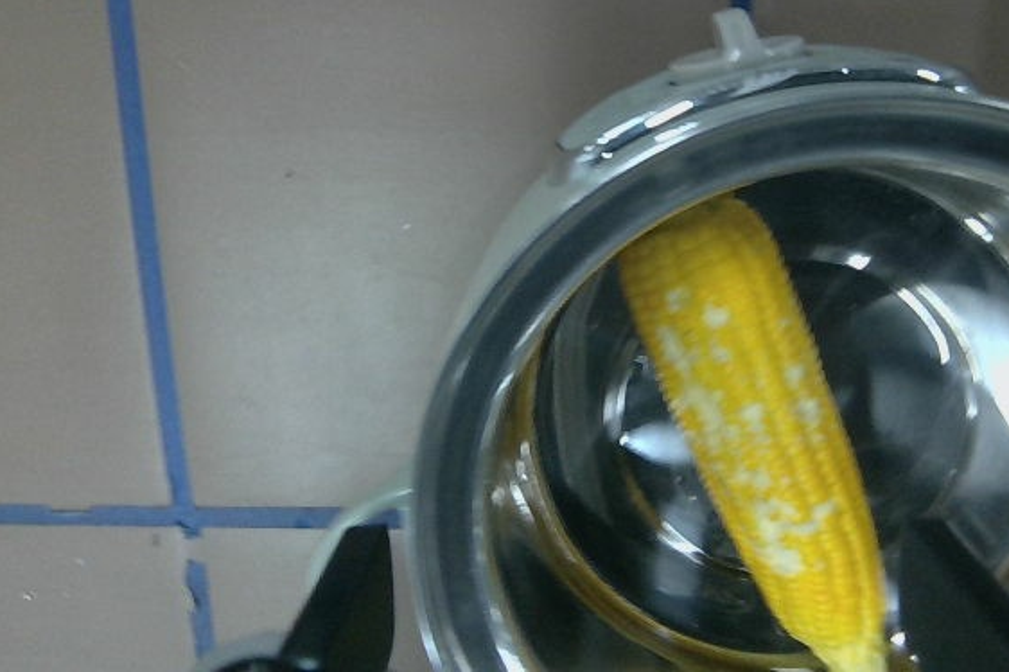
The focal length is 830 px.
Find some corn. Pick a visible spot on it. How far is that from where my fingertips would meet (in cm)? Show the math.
Where the fingertips would meet: pixel (638, 542), depth ≈ 16.0 cm
Corn: pixel (719, 320), depth ≈ 24.9 cm
Forward = object depth - fingertip depth = 24.9 - 16.0 = 8.9 cm
Right of the fingertips ≈ 3.1 cm
Down from the fingertips ≈ -3.5 cm
Distance = √(forward² + right² + down²) = √(8.9² + 3.1² + (-3.5)²) = 10.1 cm
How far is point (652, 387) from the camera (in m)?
0.309
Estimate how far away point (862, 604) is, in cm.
27.0
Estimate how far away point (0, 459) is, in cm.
36.9
